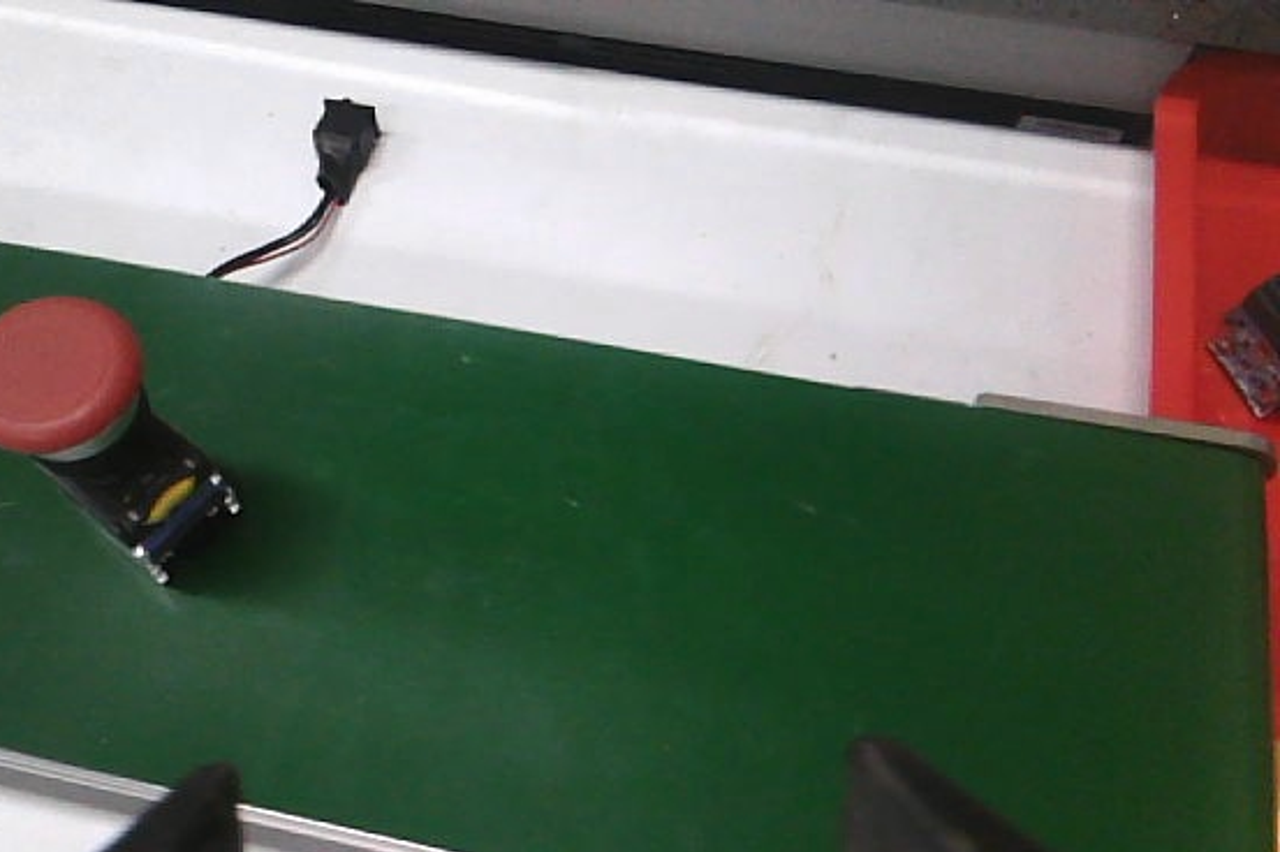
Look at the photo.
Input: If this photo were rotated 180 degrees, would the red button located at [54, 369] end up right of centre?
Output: Yes
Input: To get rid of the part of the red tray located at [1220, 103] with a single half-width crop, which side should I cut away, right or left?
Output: Right
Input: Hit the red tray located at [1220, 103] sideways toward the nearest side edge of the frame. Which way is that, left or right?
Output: Right
